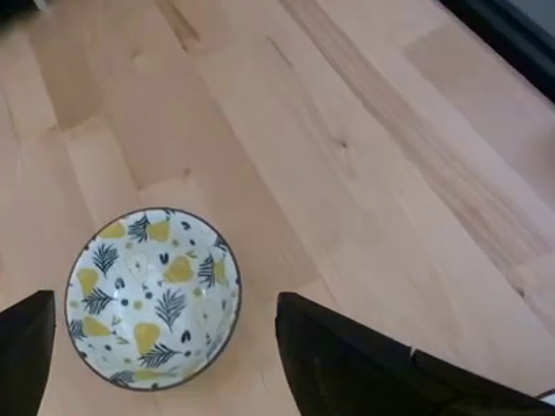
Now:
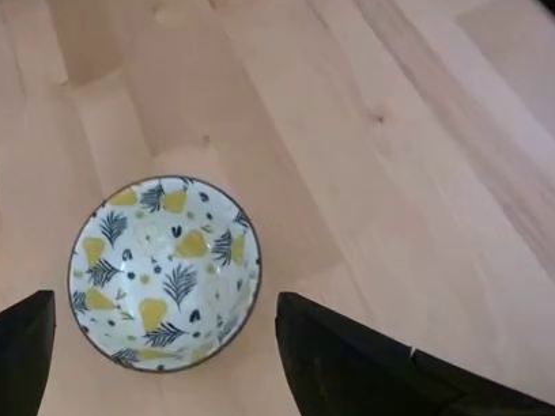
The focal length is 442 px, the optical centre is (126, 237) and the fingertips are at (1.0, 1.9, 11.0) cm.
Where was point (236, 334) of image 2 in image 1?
[221, 350]
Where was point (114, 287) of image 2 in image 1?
[109, 314]
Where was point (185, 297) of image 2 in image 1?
[176, 319]
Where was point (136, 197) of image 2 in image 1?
[124, 229]
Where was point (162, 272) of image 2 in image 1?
[153, 297]
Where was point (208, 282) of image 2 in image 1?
[196, 303]
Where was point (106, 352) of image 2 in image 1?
[104, 375]
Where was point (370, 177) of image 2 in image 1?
[338, 198]
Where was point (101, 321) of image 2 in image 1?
[98, 346]
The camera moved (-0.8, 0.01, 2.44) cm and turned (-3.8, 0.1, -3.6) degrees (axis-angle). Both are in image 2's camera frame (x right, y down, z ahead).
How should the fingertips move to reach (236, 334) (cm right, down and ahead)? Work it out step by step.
In image 1: (221, 350)
Lens distortion: small
With the camera's turn undone = (221, 350) rotated by (3.8, -0.1, 3.6) degrees = (213, 325)
Parallax in x = 213 − 236 = -23 px
Pixels from centre = 213 − 126 = 87 px
Depth = (focal length × move right − pixels from centre × move ahead) ÷ parallax = (442 × (-0.8) − 87 × 2.44) ÷ (-23) = (-353.6 − 212.28) ÷ (-23) = -565.88 ÷ (-23) = 24.6 cm
Right of the camera = (x − centre x) × depth ÷ focal length = (236 − 126) × 24.6 ÷ 442 = 6.1 cm
Down from the camera = (y − centre y) × depth ÷ focal length = (334 − 237) × 24.6 ÷ 442 = 5.4 cm
From the fingertips = (right, down, depth) − fingertips = (6.1, 5.4, 24.6) − (1.0, 1.9, 11.0) = (5.1, 3.5, 13.6) cm
Is that point where the fingertips would close? no
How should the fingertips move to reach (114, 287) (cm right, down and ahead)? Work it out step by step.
In image 1: (109, 314)
Lens distortion: small
With the camera's turn undone = (109, 314) rotated by (3.8, -0.1, 3.6) degrees = (105, 283)
Parallax in x = 105 − 114 = -9 px, too small to triangulate
Depth by eye ≈ 30.7 cm
Right of the camera = (x − centre x) × depth ÷ focal length = (114 − 126) × 30.7 ÷ 442 = -0.8 cm
Down from the camera = (y − centre y) × depth ÷ focal length = (287 − 237) × 30.7 ÷ 442 = 3.5 cm
From the fingertips = (right, down, depth) − fingertips = (-0.8, 3.5, 30.7) − (1.0, 1.9, 11.0) = (-1.8, 1.6, 19.7) cm
Is that point where the fingertips would close? no
